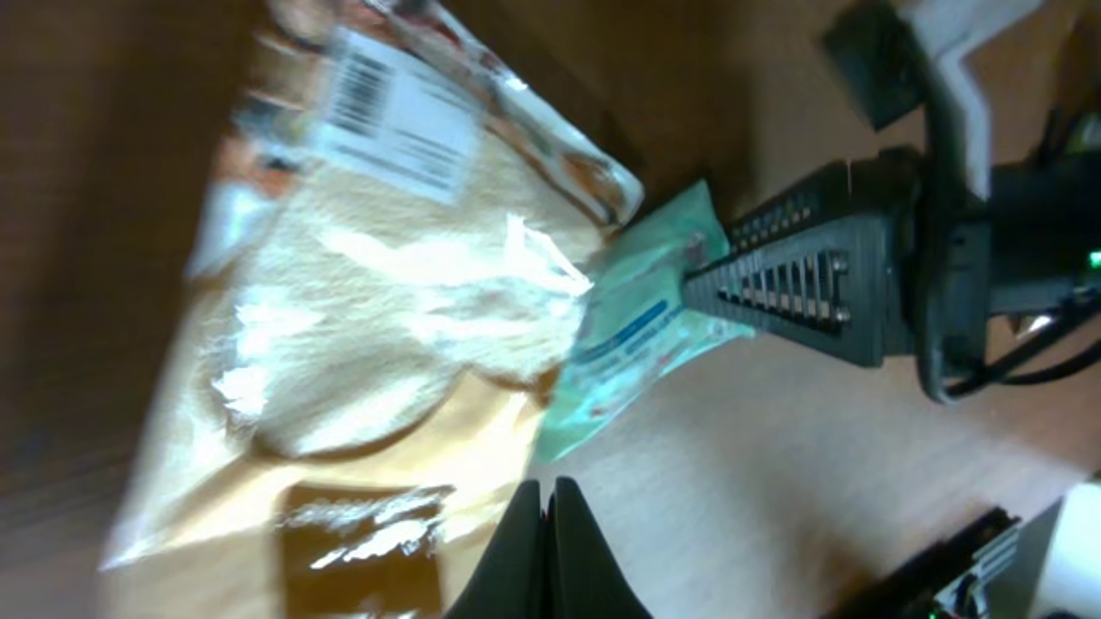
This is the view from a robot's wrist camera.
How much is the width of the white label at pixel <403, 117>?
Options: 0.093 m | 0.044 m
0.044 m
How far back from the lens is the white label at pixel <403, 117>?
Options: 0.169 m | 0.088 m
0.169 m
